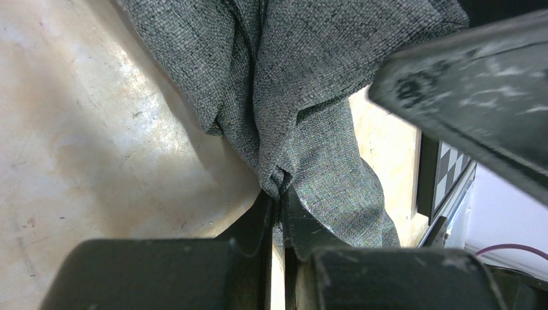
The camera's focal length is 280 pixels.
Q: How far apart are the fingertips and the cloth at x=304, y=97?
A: approx 74 millimeters
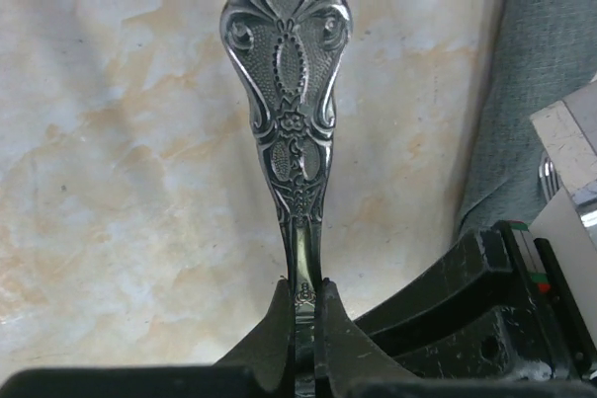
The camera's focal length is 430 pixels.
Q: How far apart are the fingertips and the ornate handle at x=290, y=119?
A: approx 70 millimeters
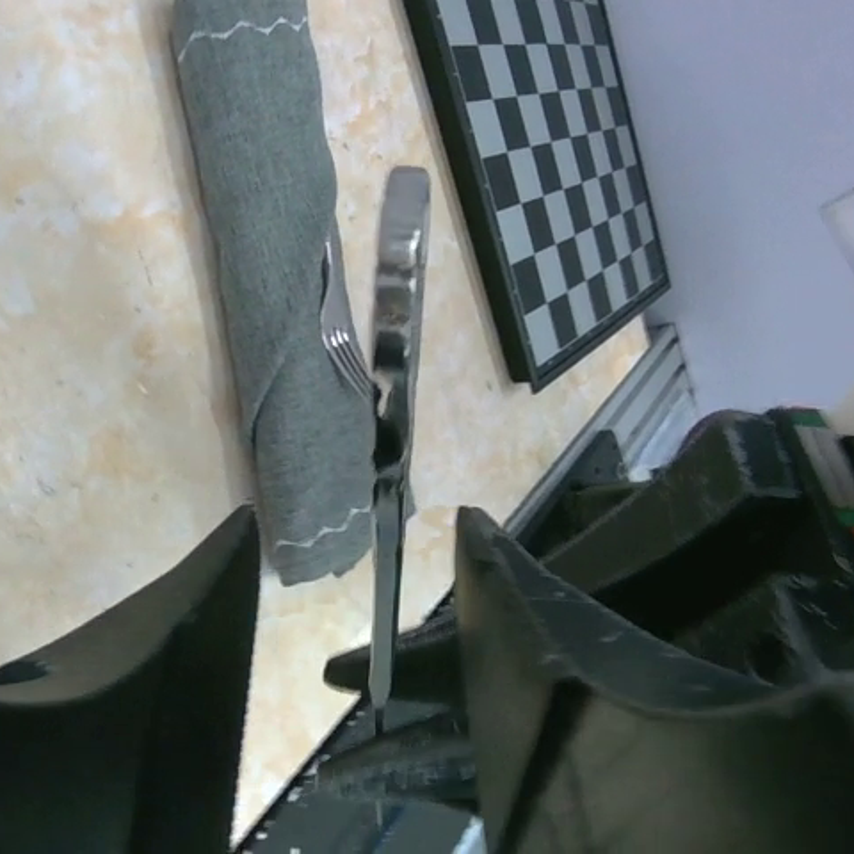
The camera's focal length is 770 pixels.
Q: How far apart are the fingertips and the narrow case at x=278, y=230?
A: approx 222 millimeters
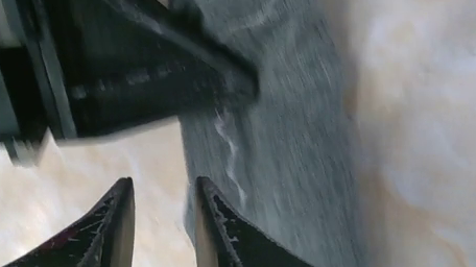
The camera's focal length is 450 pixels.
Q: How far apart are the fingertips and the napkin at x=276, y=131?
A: approx 65 millimeters
